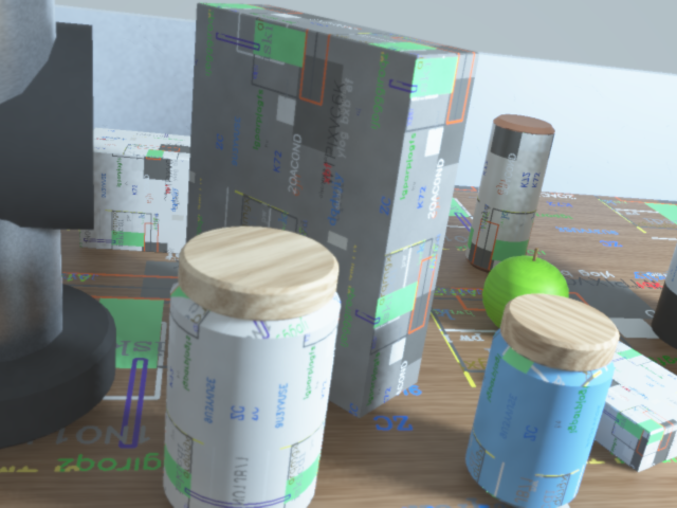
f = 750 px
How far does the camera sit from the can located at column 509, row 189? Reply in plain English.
Approximately 628 millimeters.
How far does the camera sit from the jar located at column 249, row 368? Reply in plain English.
Approximately 305 millimeters.
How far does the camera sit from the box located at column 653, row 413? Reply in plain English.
Approximately 432 millimeters.
